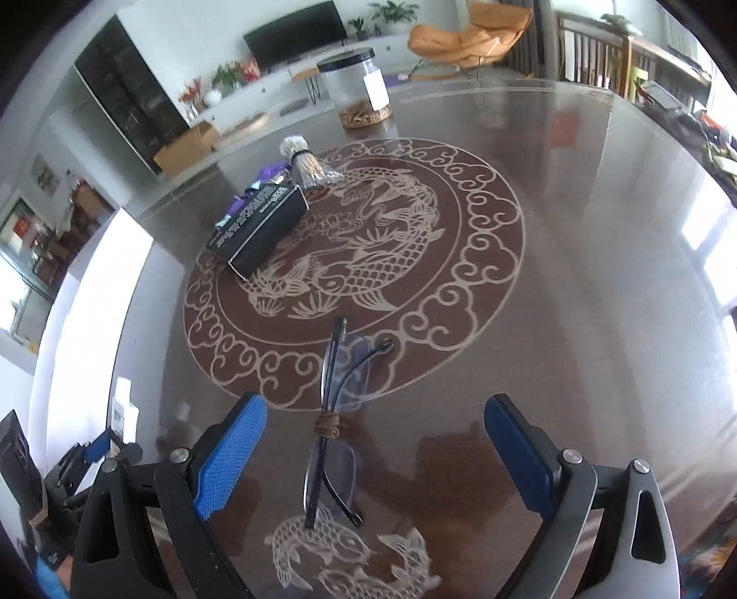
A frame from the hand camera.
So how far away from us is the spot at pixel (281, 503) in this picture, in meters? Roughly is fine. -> 0.15
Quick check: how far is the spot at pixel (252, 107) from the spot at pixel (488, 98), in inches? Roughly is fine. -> 108
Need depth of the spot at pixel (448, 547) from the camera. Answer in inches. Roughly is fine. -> 5
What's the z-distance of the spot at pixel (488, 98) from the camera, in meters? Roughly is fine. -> 0.33
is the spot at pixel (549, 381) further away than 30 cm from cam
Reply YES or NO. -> NO
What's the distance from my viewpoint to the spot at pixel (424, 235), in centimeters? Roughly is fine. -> 22
